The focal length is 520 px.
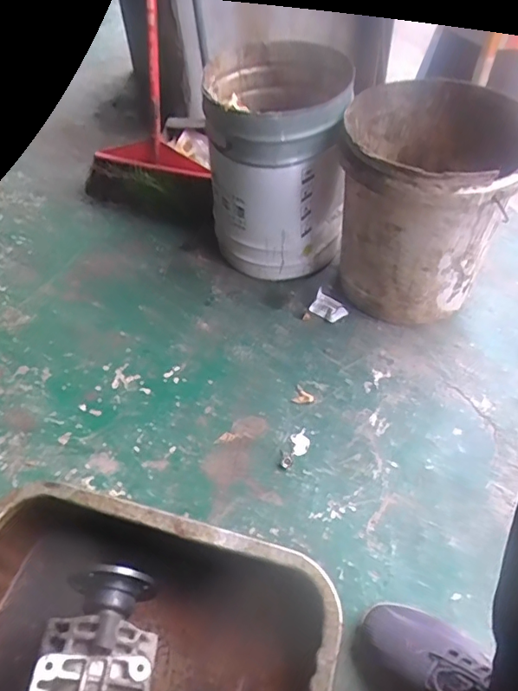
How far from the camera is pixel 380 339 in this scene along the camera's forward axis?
914 mm

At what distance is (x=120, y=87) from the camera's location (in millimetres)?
1490

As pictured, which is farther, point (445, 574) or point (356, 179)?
point (356, 179)

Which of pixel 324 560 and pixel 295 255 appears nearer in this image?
pixel 324 560

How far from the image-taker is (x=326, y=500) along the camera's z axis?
73.3 cm

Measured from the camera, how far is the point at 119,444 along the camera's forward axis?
79.6 centimetres

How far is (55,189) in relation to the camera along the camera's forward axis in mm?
1209

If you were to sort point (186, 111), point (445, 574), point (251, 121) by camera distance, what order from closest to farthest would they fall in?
1. point (445, 574)
2. point (251, 121)
3. point (186, 111)

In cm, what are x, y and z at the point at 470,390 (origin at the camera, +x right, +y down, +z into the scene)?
(34.4, 7.3, 83.9)

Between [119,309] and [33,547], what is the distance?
1.496ft

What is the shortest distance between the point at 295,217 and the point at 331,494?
45.4 cm

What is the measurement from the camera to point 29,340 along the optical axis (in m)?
0.92

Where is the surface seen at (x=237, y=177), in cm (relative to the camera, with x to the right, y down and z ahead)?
(-3.5, -27.4, 84.4)

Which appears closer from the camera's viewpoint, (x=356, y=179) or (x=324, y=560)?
(x=324, y=560)

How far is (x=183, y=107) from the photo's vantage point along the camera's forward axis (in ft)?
4.05

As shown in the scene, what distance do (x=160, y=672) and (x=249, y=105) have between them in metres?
0.92

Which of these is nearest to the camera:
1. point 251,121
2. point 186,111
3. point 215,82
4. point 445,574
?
point 445,574

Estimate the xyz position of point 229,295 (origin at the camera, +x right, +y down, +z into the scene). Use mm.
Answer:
(-55, -95, 983)

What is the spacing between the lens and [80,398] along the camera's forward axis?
84.4 centimetres

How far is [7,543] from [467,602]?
579 millimetres

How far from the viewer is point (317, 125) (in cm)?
76.3

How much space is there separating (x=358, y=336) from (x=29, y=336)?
58.8cm

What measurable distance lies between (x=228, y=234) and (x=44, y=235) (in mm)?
426
